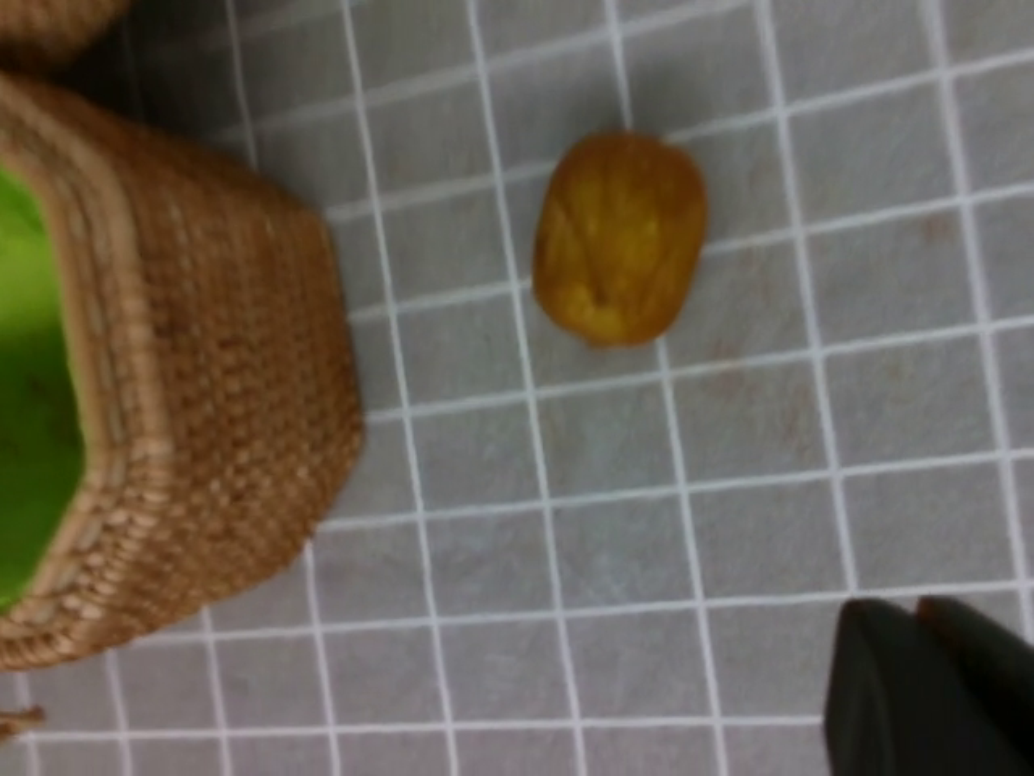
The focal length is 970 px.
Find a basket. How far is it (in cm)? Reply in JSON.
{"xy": [210, 354], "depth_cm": 27.7}
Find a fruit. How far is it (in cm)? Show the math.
Location: (622, 222)
Edge pixels: (593, 343), (644, 137)
Apparent span = √((644 − 593)² + (343 − 137)²) = 212 px
True span ≈ 6.5 cm
Depth = focal length × true span ÷ apparent span = 970 × 6.5 ÷ 212 = 29.7 cm
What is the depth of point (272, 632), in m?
0.38
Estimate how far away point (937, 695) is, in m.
0.09
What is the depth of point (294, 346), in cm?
32.3
